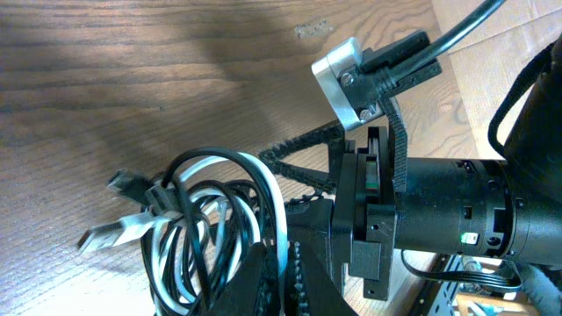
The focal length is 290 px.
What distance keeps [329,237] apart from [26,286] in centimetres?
18.2

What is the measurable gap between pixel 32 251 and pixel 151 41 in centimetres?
17.4

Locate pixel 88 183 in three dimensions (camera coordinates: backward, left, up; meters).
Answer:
(-0.195, 0.135, -0.017)

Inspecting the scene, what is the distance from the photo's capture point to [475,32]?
2.186 ft

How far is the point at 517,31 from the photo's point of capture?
2.032 ft

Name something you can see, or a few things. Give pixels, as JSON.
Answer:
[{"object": "cables", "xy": [211, 219]}, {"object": "silver-tipped plug", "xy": [111, 233]}]

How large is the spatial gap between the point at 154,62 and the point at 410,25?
0.558 m

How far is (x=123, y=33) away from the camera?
22.5 cm

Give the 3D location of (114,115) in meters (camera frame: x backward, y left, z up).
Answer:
(-0.213, 0.126, 0.032)

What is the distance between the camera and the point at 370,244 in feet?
0.444

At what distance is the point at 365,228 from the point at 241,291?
8.8 cm

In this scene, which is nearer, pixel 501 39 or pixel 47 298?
pixel 47 298

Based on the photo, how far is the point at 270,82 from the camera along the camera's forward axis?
12.55 inches

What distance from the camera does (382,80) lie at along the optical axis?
13.1 cm

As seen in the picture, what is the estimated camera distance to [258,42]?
1.035ft

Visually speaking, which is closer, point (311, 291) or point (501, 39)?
point (311, 291)

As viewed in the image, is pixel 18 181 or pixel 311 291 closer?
pixel 311 291

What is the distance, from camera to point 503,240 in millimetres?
140
